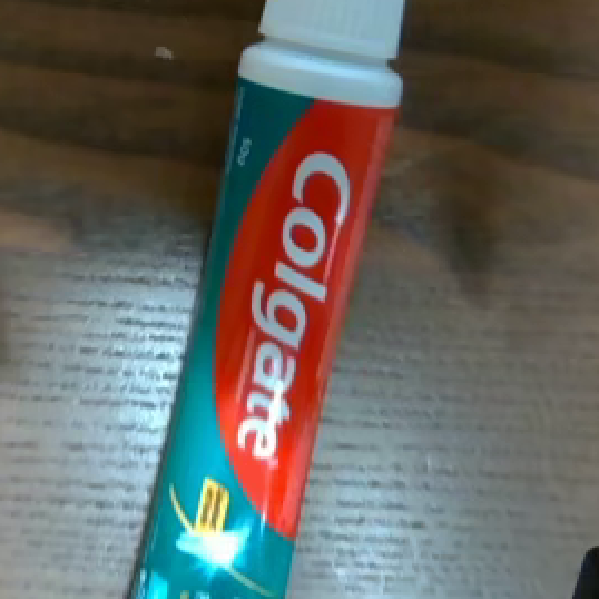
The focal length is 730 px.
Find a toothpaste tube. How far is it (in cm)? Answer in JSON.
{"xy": [321, 87], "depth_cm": 8.7}
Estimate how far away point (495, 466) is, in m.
0.132
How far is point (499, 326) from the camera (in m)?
0.122
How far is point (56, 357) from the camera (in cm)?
12.4
